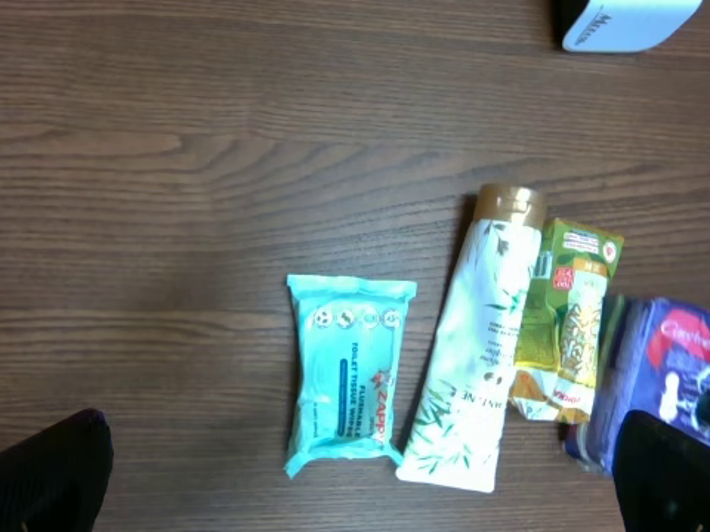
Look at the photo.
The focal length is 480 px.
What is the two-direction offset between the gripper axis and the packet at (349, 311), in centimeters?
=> It's 0.3 cm left and 9.3 cm down.
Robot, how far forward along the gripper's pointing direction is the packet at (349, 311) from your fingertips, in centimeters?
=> Roughly 20.2 cm ahead of the tips.
